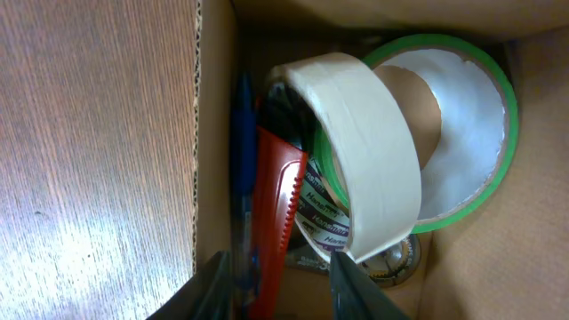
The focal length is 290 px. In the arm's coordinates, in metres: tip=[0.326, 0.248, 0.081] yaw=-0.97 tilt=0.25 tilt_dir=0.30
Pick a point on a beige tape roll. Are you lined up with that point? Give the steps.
Beige tape roll: pixel (347, 94)
Going straight down, the gripper lands at: (271, 186)
Offset right in the image ≈ 0.025 m
Offset up in the image ≈ 0.054 m
Image right, in the arm's axes = (cos(yaw), sin(yaw)) = (cos(-0.97), sin(-0.97)) = (0.565, -0.825)
Image up, in the arm's axes = (-sin(yaw), cos(yaw)) = (0.825, 0.565)
Move = offset right · image right + offset up · image up = 0.025 · (0.565, -0.825) + 0.054 · (0.825, 0.565) = (0.059, 0.010) m
Target = tip + move = (0.326, 0.248) + (0.059, 0.010) = (0.385, 0.258) m
Distance to move = √(0.059² + 0.010²) = 0.060 m
Lined up (within 0.02 m)? 0.060 ≥ 0.02, so no
